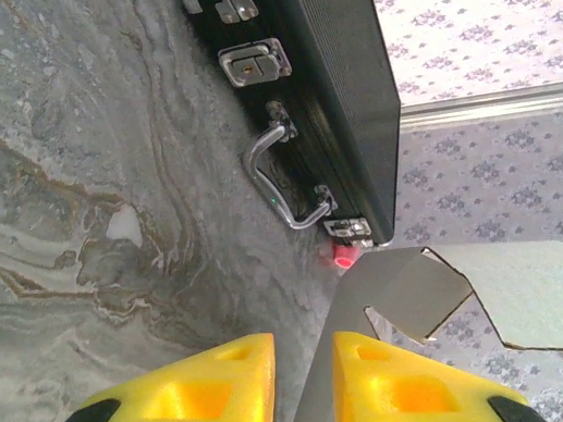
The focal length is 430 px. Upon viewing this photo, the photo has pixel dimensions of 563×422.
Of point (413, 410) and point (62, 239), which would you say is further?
point (62, 239)

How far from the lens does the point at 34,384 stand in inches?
6.14

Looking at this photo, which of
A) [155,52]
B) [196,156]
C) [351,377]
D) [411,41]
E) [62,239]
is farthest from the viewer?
[411,41]

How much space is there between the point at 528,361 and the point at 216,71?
0.67 m

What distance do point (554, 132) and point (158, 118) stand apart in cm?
78.2

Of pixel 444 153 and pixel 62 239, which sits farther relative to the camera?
pixel 444 153

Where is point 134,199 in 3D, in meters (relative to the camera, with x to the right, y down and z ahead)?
(-0.070, -0.006, 0.204)

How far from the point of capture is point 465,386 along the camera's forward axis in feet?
0.21

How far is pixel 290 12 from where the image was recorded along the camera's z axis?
0.23 m

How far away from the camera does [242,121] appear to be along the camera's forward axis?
298mm

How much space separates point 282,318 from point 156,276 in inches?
5.83

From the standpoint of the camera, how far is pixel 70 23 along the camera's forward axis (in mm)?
176

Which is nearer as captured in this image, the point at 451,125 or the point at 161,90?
the point at 161,90

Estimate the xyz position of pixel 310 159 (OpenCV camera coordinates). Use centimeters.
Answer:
(2.3, -4.0, 32.6)

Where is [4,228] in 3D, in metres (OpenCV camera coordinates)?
(-0.095, 0.006, 0.149)

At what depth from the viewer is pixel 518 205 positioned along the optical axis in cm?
74.4

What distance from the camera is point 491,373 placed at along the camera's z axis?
0.68 m

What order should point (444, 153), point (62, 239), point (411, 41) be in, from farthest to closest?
point (444, 153) > point (411, 41) > point (62, 239)

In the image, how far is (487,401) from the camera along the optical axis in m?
0.06

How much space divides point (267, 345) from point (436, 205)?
78.4 cm

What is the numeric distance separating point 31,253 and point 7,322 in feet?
0.08

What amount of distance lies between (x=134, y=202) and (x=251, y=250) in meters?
0.11

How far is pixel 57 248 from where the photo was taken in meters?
0.17
